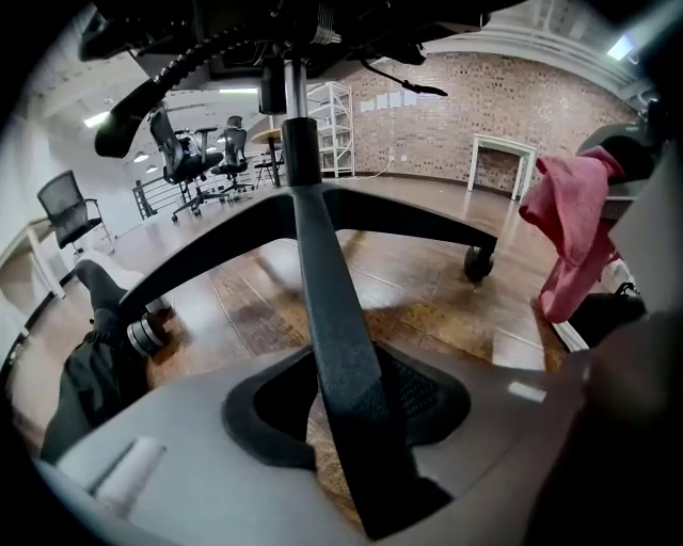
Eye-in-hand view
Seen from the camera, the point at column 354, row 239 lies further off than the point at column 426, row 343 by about 10.4 in.
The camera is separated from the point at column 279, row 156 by 93.3 in.
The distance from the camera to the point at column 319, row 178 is 8.0 in.
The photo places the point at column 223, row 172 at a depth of 79.9 in.
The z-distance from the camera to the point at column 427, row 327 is 8.1 in.
